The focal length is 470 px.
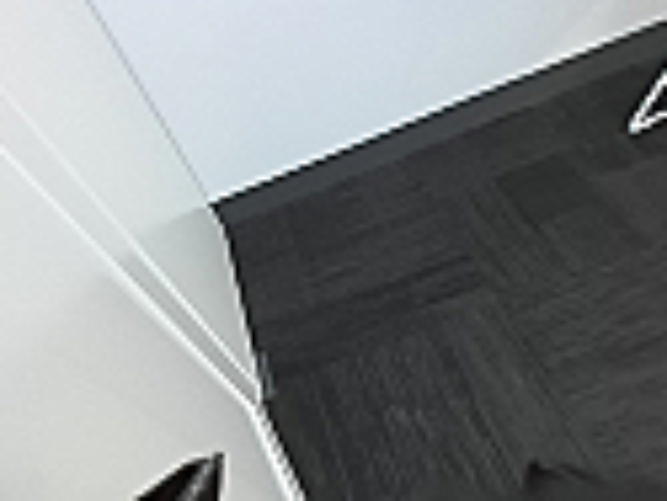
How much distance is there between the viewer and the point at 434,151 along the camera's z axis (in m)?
1.32

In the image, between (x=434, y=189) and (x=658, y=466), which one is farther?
(x=434, y=189)

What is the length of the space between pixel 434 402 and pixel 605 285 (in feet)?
1.40

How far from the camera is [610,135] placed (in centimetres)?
122.3

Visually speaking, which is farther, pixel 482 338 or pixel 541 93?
pixel 541 93

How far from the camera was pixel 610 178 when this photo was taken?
114.8 cm

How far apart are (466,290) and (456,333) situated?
0.11 meters

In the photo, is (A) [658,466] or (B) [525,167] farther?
(B) [525,167]

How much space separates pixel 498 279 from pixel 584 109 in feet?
1.91

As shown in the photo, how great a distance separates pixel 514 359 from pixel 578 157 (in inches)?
22.50

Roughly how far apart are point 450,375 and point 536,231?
40.0cm

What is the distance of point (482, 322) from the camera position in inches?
39.39

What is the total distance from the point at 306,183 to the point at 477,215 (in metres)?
0.47

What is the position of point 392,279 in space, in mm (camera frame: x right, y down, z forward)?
(135, 69, 1104)

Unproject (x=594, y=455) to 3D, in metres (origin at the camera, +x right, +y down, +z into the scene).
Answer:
(0.442, 0.350, 0.827)

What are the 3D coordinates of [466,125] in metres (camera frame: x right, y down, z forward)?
(0.372, -0.353, 1.351)

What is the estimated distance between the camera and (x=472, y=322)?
3.299 feet

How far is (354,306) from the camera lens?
3.549 ft

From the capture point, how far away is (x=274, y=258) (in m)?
1.21

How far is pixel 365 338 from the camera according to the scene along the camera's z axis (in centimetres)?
103.1

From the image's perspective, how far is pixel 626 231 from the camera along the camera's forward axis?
3.472ft
